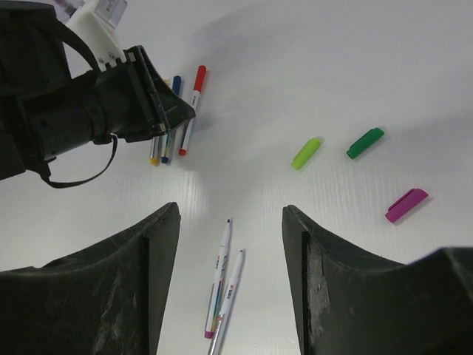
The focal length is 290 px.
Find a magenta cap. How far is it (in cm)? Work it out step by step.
Pixel: (416, 195)
Opposite edges: (387, 218), (422, 190)
Apparent span = sqrt((422 - 387)^2 + (218 - 190)^2) = 45 px
Actual span: about 4.1 cm
Distance = focal length * actual span / apparent span = 290 * 4.1 / 45 = 26.4 cm
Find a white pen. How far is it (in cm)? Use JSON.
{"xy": [232, 286], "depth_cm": 32.2}
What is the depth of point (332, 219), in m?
0.31
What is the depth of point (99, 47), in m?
0.29
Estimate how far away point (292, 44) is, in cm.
39.2
